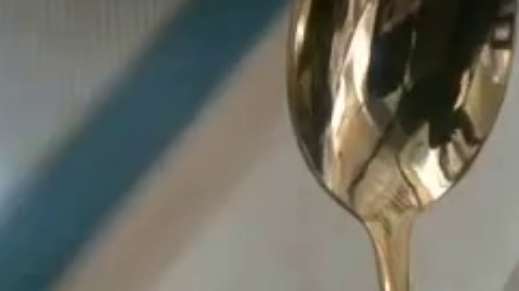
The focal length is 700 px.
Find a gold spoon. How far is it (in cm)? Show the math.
Pixel: (410, 31)
Endpoints: (289, 52), (511, 76)
Apparent size = √((511 − 289)² + (76 − 52)²) = 223 px
Actual size ≈ 3.4 cm
Distance = focal length × actual size / apparent size = 700 × 3.4 / 223 = 10.7 cm
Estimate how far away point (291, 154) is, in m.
0.218
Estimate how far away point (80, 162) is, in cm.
19.5
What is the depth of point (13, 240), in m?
0.186
